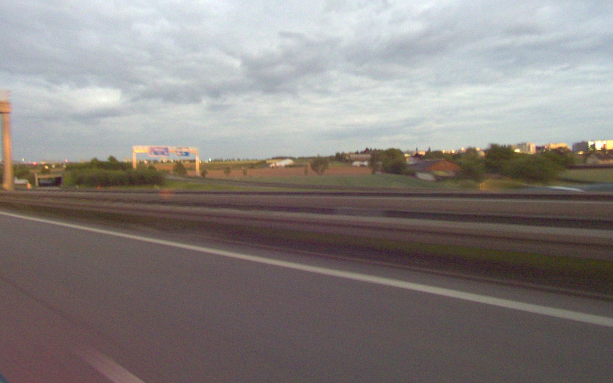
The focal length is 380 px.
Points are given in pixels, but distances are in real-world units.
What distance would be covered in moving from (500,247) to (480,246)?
0.27 metres

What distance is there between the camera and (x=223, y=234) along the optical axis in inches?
426

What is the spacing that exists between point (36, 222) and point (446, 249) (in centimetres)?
1738

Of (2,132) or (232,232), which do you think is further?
(2,132)

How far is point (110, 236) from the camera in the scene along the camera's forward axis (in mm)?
11365

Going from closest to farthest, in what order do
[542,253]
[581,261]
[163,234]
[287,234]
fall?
[542,253]
[581,261]
[287,234]
[163,234]

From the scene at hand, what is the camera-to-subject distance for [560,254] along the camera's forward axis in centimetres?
534

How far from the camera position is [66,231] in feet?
41.7

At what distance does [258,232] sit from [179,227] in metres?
5.31

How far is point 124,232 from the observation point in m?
12.3

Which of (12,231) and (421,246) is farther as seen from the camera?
(12,231)

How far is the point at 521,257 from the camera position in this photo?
648 cm

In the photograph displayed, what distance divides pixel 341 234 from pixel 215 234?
5.09m

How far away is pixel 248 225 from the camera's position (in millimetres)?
9134

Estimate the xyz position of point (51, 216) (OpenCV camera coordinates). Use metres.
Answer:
(-12.51, 1.22, 17.89)

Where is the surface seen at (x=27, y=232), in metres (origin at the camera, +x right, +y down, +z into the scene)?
(-9.62, 1.38, 12.53)

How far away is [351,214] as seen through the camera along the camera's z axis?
432 inches

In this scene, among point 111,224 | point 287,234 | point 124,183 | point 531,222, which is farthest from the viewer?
point 124,183

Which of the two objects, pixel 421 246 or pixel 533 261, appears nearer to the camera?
pixel 533 261

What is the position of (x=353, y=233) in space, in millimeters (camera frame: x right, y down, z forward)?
(881, 779, 7314)

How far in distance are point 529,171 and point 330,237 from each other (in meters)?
85.2

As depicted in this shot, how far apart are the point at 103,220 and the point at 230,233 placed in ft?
25.2

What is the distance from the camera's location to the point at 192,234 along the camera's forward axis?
1152 centimetres
